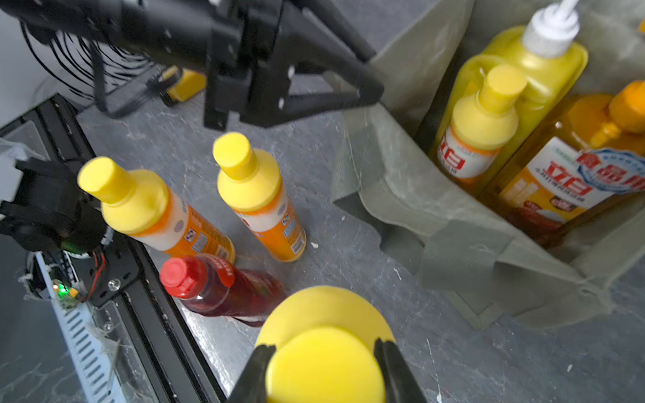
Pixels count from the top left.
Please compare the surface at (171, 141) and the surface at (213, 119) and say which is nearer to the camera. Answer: the surface at (213, 119)
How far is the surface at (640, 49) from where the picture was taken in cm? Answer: 24.2 centimeters
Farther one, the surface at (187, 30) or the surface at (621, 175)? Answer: the surface at (621, 175)
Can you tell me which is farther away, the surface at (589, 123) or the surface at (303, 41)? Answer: the surface at (589, 123)
